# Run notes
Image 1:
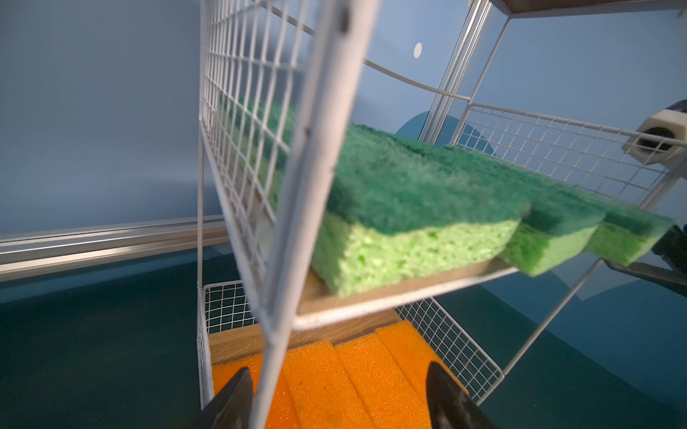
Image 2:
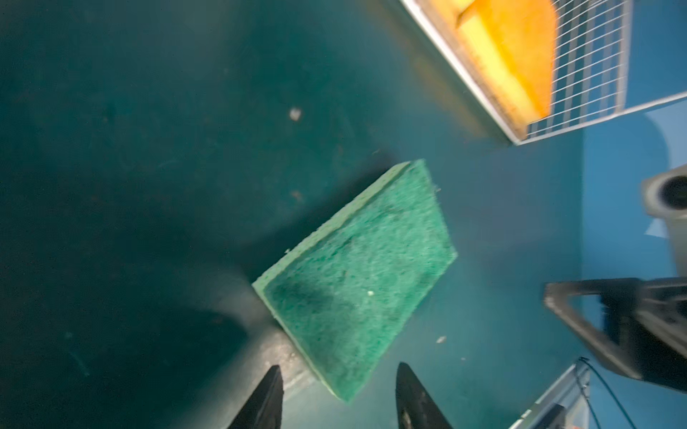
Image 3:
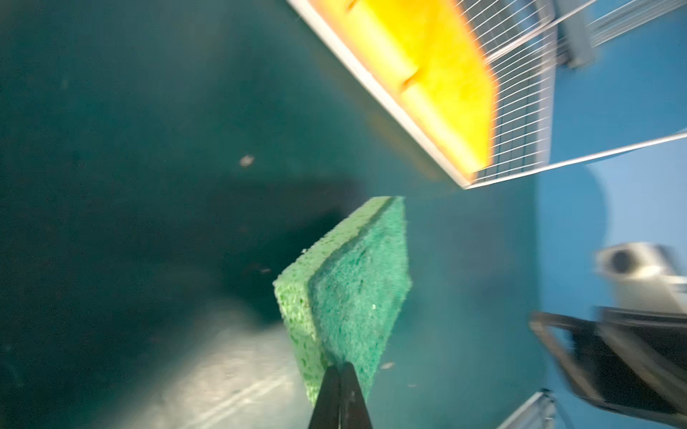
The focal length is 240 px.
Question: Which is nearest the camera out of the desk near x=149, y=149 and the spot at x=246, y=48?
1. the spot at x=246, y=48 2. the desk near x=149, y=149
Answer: 2

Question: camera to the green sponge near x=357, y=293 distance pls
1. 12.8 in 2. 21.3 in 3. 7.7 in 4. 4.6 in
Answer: 4

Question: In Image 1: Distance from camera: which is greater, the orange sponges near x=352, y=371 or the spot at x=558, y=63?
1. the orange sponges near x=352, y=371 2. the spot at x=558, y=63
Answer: 2

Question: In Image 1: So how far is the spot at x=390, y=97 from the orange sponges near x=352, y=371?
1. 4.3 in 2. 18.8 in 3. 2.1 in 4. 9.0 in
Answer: 2

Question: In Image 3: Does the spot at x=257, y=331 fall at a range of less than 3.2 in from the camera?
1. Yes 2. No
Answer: 2

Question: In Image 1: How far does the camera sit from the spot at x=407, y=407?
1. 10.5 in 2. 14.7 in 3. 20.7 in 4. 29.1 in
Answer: 1

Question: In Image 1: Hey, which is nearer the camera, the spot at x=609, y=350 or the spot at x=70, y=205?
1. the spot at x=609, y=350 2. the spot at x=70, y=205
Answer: 2

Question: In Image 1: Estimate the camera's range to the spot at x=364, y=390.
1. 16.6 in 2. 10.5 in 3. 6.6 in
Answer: 2

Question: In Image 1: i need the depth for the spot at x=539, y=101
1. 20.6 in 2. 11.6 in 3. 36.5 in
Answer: 1

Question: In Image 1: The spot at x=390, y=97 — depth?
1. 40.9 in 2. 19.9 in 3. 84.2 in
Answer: 2

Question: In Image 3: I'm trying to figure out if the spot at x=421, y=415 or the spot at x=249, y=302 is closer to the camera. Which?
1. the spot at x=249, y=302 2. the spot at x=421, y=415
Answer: 1

